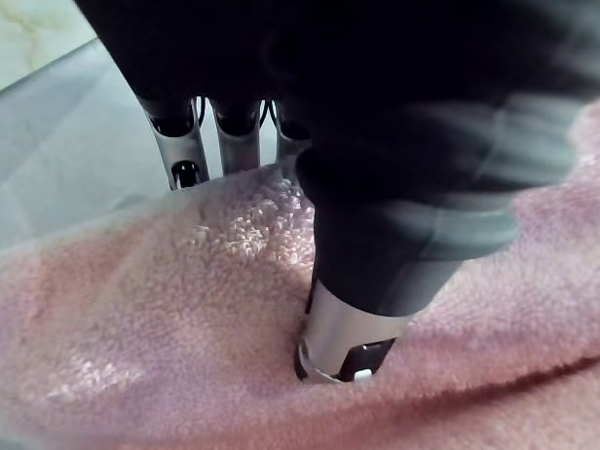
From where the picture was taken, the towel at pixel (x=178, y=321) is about 111 mm away.
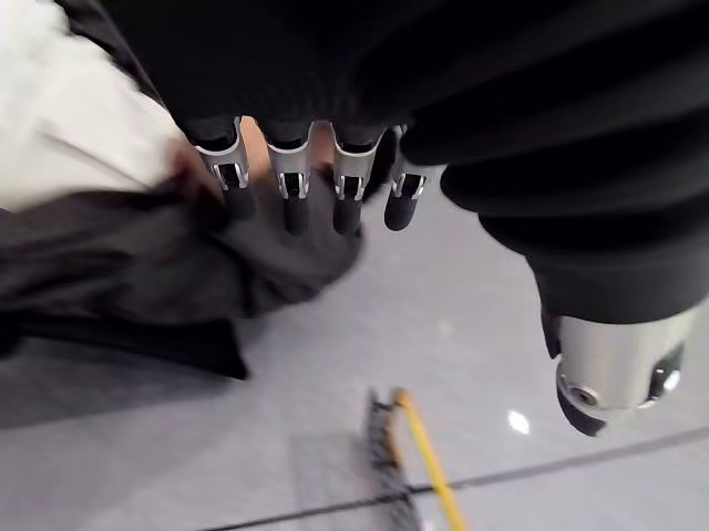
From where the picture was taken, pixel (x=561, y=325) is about 171 mm away.
